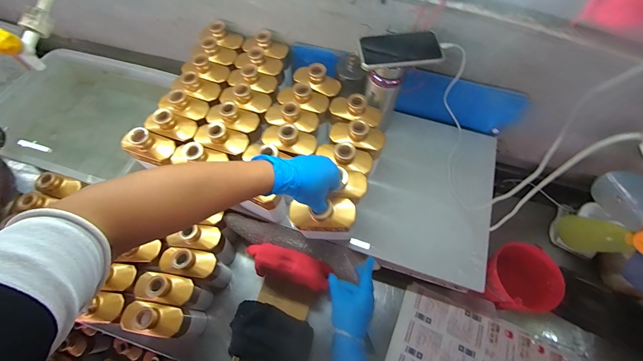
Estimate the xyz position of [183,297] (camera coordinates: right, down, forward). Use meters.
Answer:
(-0.272, 0.231, 0.558)

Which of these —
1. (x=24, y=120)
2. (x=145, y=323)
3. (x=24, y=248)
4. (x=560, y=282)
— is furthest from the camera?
(x=24, y=120)

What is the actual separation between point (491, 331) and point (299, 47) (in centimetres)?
80.4

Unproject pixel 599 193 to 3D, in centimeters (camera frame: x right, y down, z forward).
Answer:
(54.6, 2.6, 55.6)

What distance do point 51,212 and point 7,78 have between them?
1.14 metres

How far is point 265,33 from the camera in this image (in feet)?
2.18

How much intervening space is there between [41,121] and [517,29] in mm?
1310

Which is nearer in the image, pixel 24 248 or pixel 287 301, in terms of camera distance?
pixel 24 248

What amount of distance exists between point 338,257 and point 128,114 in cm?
73.9

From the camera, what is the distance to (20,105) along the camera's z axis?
0.86 m

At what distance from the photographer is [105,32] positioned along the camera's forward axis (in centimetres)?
82.4

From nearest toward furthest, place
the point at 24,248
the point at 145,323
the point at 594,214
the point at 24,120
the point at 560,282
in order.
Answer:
the point at 24,248
the point at 145,323
the point at 560,282
the point at 594,214
the point at 24,120

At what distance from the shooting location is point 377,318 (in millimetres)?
665

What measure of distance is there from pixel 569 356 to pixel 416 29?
0.79 meters

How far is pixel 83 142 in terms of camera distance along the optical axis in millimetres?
838

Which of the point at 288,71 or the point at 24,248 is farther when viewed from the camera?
the point at 288,71

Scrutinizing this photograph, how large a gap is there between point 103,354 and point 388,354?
1.12m

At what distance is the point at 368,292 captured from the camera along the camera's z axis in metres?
0.48

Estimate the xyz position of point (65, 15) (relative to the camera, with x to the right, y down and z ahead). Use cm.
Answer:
(-67.1, -43.4, 74.3)

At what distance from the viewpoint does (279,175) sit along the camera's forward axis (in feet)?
1.17

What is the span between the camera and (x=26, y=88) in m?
0.86

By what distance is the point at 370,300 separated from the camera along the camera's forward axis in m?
0.48

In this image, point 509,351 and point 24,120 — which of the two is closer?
point 509,351
